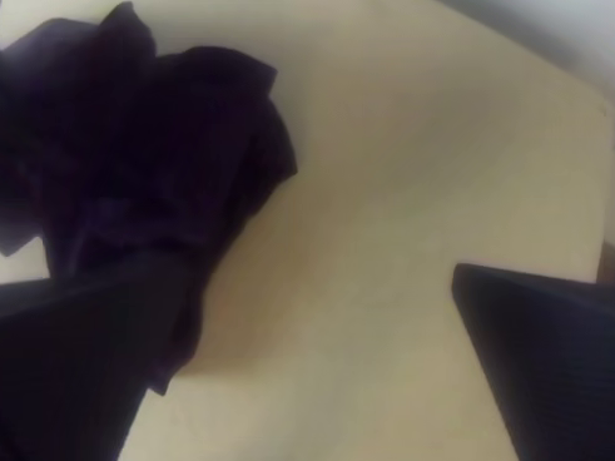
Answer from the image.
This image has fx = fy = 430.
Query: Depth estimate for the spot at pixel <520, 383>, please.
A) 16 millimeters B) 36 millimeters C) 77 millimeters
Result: C
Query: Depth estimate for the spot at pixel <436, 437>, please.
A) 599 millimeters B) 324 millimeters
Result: B
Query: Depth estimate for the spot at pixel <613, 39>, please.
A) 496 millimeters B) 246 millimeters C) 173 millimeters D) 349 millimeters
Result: A
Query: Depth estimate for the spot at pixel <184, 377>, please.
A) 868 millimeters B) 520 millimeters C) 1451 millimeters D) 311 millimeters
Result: D
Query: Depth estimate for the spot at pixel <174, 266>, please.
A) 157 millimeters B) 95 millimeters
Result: B
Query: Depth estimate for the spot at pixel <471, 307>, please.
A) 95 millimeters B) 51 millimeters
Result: A
